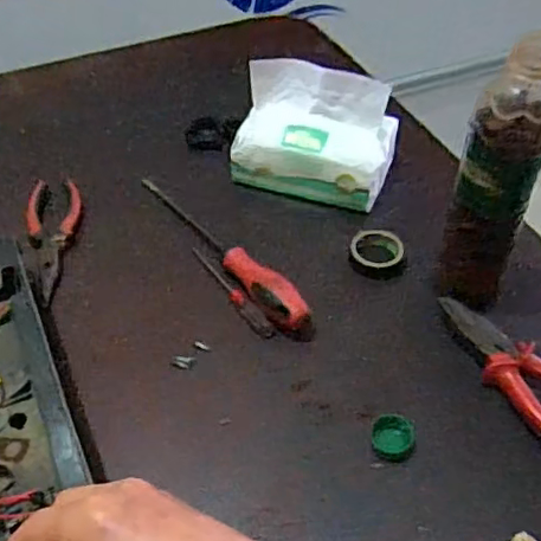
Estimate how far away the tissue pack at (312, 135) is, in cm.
61.7
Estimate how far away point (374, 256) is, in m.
0.577
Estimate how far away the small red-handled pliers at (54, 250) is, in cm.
59.5
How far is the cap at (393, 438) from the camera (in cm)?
48.5
